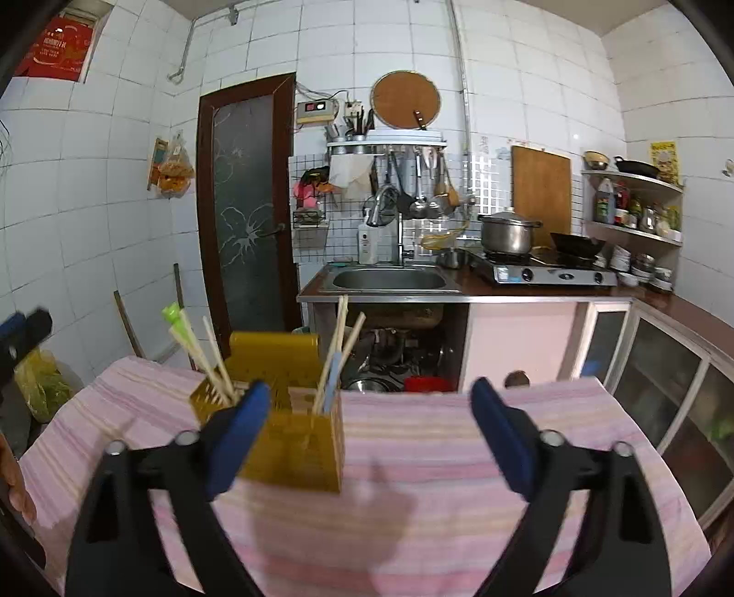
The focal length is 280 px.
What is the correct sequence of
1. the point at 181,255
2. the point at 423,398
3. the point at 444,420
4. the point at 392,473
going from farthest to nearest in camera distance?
the point at 181,255
the point at 423,398
the point at 444,420
the point at 392,473

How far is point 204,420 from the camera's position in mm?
241

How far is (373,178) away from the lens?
1.309 m

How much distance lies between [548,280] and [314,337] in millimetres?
1058

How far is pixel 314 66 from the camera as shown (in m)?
1.159

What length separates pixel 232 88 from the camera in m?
1.202

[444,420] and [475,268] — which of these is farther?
[475,268]

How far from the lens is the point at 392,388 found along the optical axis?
1.283 meters

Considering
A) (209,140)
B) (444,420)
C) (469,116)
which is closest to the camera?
(444,420)

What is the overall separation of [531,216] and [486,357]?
34.74 inches

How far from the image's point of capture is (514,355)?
1.081m

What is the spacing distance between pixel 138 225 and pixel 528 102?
2.388 metres

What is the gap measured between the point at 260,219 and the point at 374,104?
898 millimetres

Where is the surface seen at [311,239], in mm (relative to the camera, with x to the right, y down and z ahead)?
(-308, -339, 1484)

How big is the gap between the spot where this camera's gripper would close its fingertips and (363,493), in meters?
0.231

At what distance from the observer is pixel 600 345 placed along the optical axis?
3.293ft

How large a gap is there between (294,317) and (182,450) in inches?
64.48

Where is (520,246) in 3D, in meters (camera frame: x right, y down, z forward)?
(0.634, -0.230, 1.041)

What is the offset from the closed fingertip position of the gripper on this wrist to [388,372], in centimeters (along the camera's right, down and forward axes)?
(10.3, 33.0, 130.2)

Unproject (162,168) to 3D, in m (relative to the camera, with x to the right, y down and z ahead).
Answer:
(-1.228, -0.792, 1.213)

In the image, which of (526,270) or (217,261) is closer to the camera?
(526,270)

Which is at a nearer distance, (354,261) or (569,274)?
(569,274)

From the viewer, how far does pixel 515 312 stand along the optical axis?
3.284ft

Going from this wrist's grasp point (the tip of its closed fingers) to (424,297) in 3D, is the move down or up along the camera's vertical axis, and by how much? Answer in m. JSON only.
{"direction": "up", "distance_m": 0.050}

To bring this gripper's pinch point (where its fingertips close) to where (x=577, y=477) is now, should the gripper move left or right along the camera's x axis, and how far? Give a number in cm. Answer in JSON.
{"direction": "right", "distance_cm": 5.7}

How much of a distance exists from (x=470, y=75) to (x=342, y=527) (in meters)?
1.862

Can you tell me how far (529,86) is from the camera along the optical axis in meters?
1.116
